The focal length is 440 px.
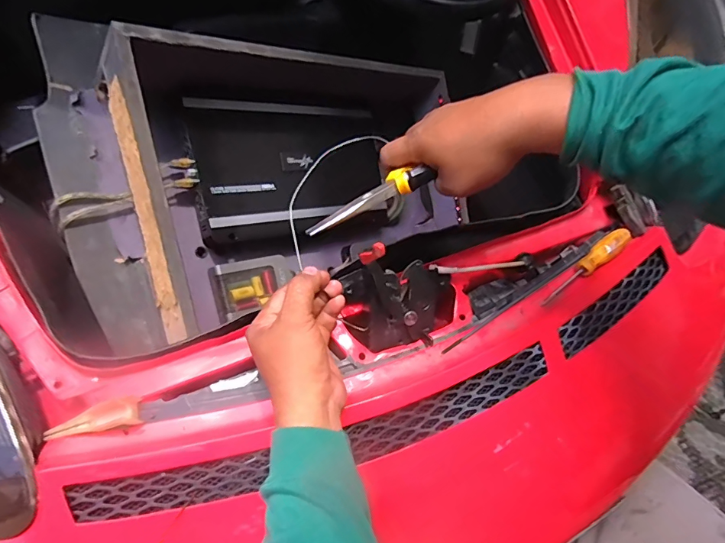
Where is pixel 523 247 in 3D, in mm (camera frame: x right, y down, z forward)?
(203, -28, 559)

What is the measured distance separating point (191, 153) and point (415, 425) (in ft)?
1.599

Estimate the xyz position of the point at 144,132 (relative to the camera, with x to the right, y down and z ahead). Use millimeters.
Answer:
(-248, -155, 503)

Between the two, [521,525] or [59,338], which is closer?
[59,338]

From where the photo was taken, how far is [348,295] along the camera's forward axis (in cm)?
46.7

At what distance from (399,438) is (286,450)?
136mm

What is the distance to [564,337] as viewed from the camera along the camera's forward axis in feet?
1.575

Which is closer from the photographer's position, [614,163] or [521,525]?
[614,163]

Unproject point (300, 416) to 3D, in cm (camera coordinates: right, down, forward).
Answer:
(-5.0, 11.7, 34.1)

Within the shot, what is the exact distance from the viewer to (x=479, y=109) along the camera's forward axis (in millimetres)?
367

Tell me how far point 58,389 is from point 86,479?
102 millimetres

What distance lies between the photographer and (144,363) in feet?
1.433

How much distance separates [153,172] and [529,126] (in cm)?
40.3

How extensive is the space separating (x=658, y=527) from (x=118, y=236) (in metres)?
0.805

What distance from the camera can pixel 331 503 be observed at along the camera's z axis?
0.311 metres

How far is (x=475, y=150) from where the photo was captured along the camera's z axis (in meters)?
0.368

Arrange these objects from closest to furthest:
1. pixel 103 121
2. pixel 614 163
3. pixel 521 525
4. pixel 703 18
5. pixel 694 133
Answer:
1. pixel 694 133
2. pixel 614 163
3. pixel 103 121
4. pixel 703 18
5. pixel 521 525

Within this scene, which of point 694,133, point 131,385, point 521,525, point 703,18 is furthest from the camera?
point 521,525

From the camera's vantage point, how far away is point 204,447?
1.271 ft

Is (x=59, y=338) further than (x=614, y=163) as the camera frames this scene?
Yes

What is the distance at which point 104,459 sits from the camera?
370 millimetres

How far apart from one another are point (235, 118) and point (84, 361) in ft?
1.361

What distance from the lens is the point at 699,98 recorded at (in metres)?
0.285
